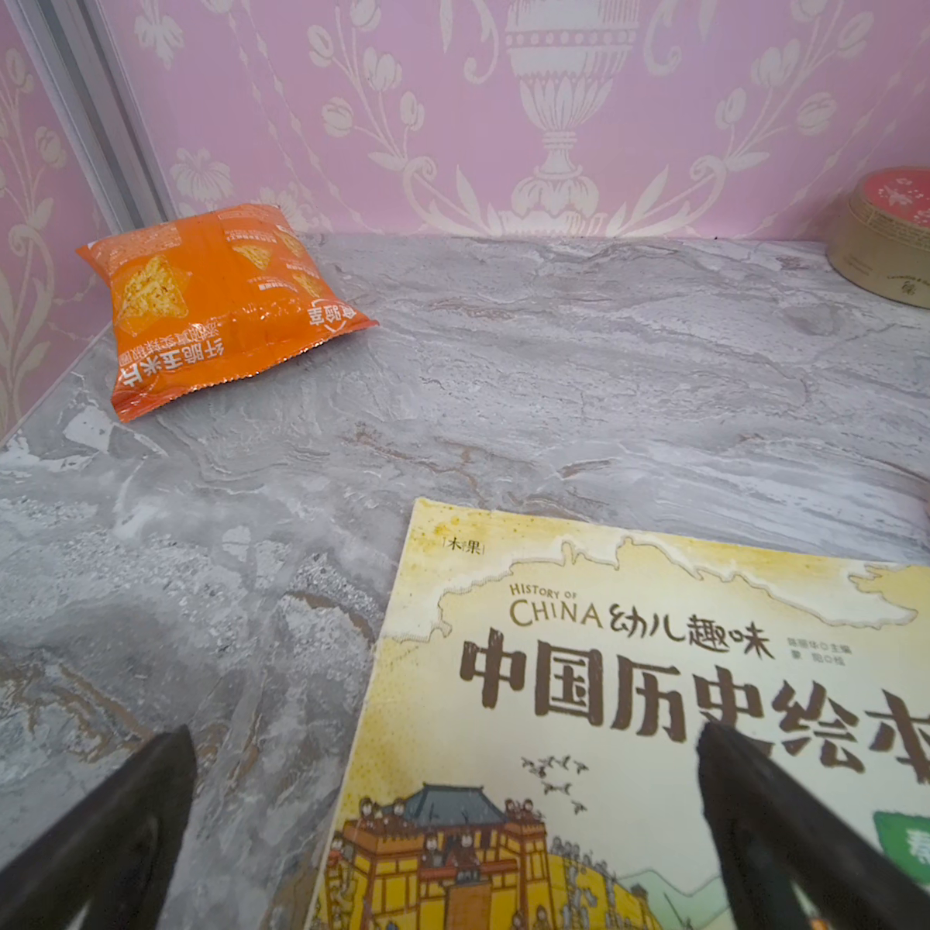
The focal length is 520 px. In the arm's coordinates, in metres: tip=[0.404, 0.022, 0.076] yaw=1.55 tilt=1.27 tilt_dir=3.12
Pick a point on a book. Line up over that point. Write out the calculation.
Book: at (572, 641)
Where the gripper would land: (448, 837)
Error right in the image ≈ 0.042 m
Error up in the image ≈ 0.051 m
Image right, in the arm's axes = (cos(yaw), sin(yaw)) = (cos(1.55), sin(1.55)) = (0.021, 1.000)
Image up, in the arm's axes = (-sin(yaw), cos(yaw)) = (-1.000, 0.021)
Move = error right * image right + error up * image up = 0.042 * (0.021, 1.000) + 0.051 * (-1.000, 0.021) = (-0.050, 0.043) m
Target = tip + move = (0.404, 0.022) + (-0.050, 0.043) = (0.354, 0.065) m
Distance to move = sqrt((-0.050)^2 + 0.043^2) = 0.066 m
Already lined up (within 0.02 m)? 0.066 >= 0.02, so no
